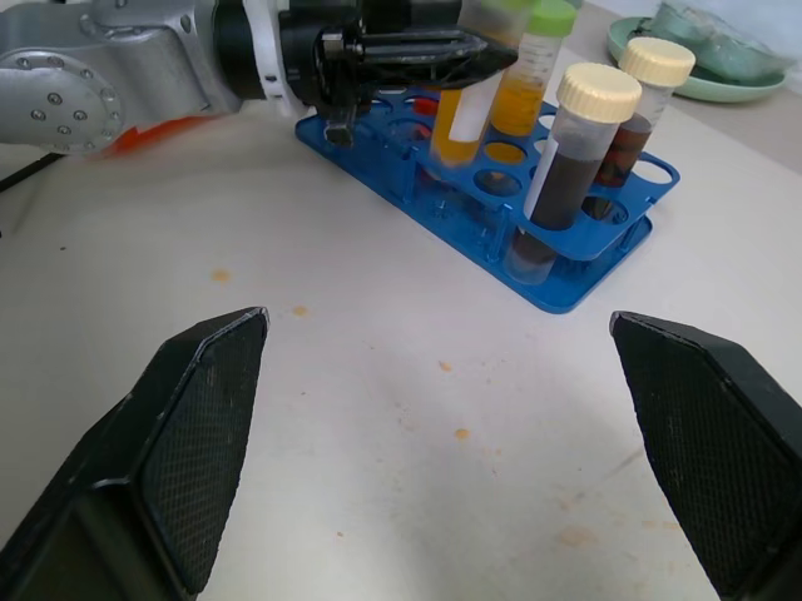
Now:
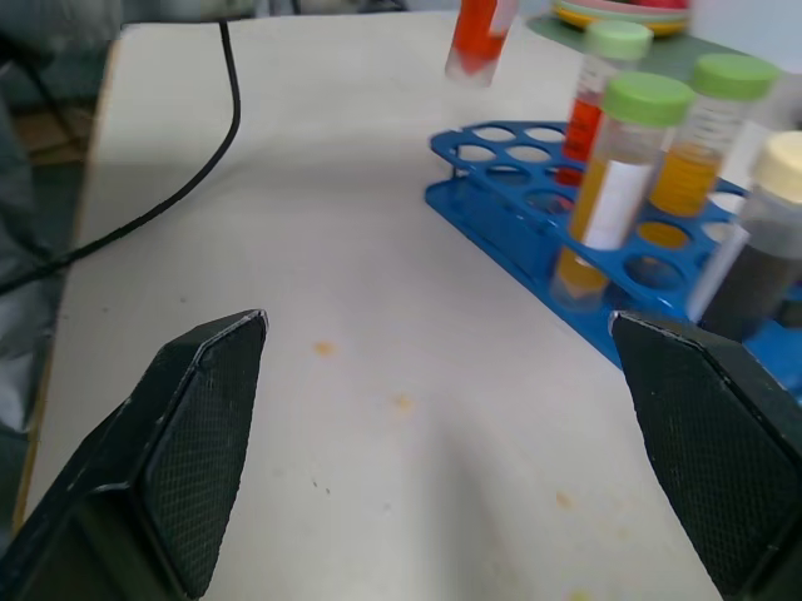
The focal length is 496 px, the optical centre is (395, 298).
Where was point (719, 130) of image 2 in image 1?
[540, 62]
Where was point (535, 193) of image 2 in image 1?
[398, 122]
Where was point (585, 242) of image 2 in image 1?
[444, 163]
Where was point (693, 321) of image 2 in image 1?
[528, 218]
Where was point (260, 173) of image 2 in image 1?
hidden
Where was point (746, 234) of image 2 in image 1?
[556, 144]
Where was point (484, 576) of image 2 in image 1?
[389, 433]
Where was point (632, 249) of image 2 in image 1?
[480, 167]
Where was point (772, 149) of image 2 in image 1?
[568, 77]
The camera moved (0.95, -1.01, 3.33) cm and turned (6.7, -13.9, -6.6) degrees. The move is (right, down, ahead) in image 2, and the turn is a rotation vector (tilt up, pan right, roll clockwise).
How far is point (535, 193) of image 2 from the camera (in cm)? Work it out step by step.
Same point in image 1: (398, 122)
Lens distortion: small
With the camera's turn undone = (398, 122) rotated by (-6.7, 13.9, 6.6) degrees = (536, 189)
Shift in y = 189 − 193 = -4 px, too small to triangulate
Depth by eye ≈ 27.6 cm
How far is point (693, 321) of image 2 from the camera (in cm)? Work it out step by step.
Same point in image 1: (528, 218)
Lens distortion: small
With the camera's turn undone = (528, 218) rotated by (-6.7, 13.9, 6.6) degrees = (672, 296)
Shift in y = 296 − 321 = -25 px
Pixels from centre = 296 − 298 = -2 px
Depth = (focal length × move down − pixels from centre × move ahead) / shift = (496 × (-1.01) − (-2) × 3.33) / (-25) = (-500.96 − (-6.66)) / (-25) = -494.3 / (-25) = 19.8 cm
